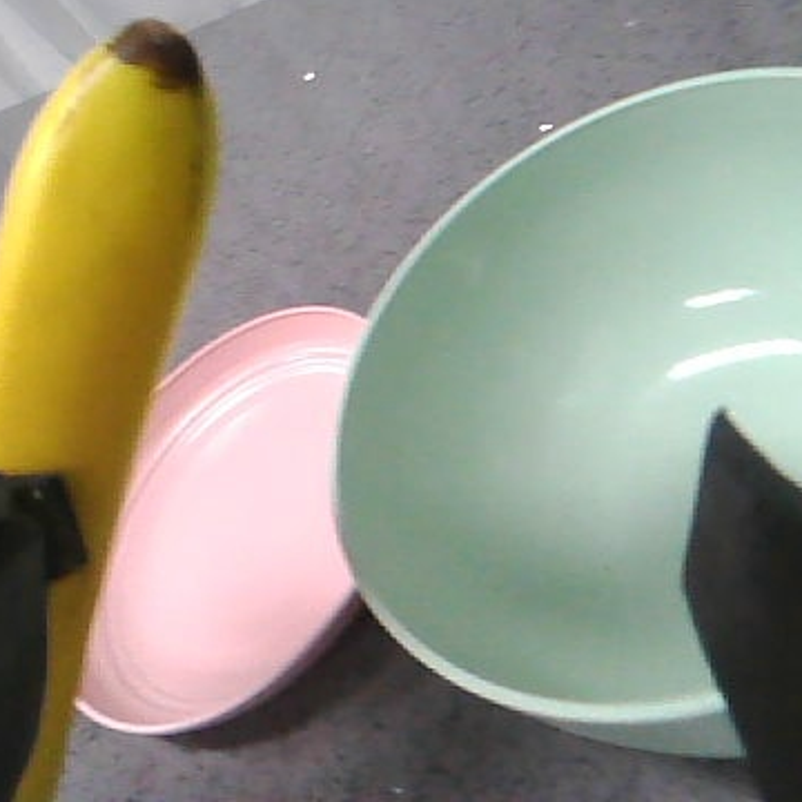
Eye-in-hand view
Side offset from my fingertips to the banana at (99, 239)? Left: 3.9 cm
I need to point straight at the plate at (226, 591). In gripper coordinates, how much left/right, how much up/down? Left: 4.8 cm, then down: 22.2 cm
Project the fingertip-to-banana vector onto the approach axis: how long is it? 6.0 cm
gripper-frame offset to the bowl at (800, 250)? Right: 14.4 cm, then down: 5.2 cm, then forward: 22.2 cm
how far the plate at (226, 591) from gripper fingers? 35.7 cm
